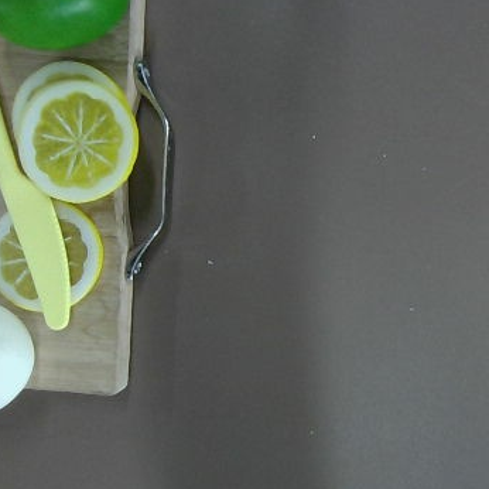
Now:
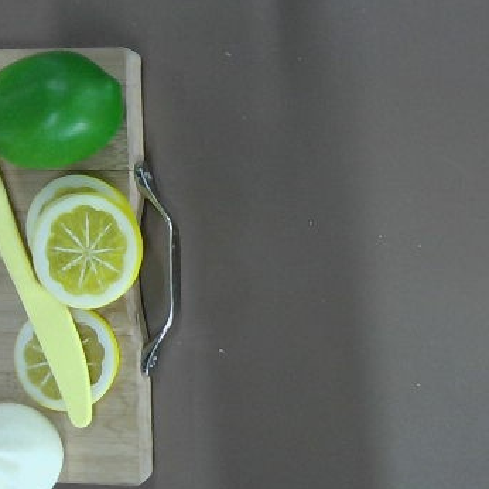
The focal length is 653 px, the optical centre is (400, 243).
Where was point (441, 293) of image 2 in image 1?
[442, 218]
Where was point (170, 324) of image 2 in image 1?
[158, 230]
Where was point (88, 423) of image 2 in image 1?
[64, 325]
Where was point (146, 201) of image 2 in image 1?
[142, 99]
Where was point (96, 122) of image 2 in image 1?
[102, 1]
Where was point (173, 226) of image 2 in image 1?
[169, 128]
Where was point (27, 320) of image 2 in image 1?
[5, 212]
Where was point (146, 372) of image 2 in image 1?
[129, 278]
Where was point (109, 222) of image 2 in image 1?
[105, 112]
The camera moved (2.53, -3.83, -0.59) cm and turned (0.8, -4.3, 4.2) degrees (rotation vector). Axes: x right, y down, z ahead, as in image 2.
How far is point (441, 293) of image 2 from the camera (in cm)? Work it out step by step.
Same point in image 1: (442, 218)
Lens distortion: small
Corrected for the turn = (442, 218) rotated by (-0.8, 4.3, -4.2) degrees = (490, 222)
Shift in y = 222 - 293 = -71 px
Pixels from centre = 222 - 243 = -21 px
Depth = (focal length × move down - pixels from centre × move ahead) / shift = (653 × (-3.83) - (-21) × (-0.59)) / (-71) = (-2500.99 - 12.39) / (-71) = -2513.38 / (-71) = 35.4 cm
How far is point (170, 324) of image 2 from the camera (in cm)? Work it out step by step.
Same point in image 1: (158, 230)
Lens distortion: small
Corrected for the turn = (158, 230) rotated by (-0.8, 4.3, -4.2) degrees = (212, 255)
Shift in y = 255 - 324 = -69 px
Pixels from centre = 255 - 243 = 12 px
Depth = (focal length × move down - pixels from centre × move ahead) / shift = (653 × (-3.83) - 12 × (-0.59)) / (-69) = (-2500.99 - (-7.08)) / (-69) = -2493.91 / (-69) = 36.1 cm
